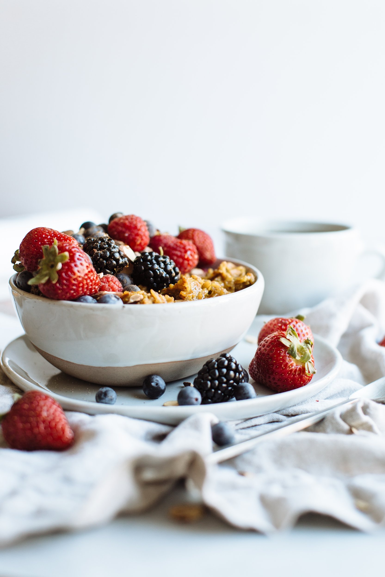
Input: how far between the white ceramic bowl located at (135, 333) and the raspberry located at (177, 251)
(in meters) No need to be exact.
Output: 0.09 meters
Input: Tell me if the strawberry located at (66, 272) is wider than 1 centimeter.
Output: yep
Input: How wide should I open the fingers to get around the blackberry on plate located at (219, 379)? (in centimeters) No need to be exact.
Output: 2 centimeters
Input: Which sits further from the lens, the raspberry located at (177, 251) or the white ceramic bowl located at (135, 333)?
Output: the raspberry
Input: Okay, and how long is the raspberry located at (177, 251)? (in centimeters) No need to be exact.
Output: 3 centimeters
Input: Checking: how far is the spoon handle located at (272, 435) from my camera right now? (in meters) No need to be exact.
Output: 0.36 meters
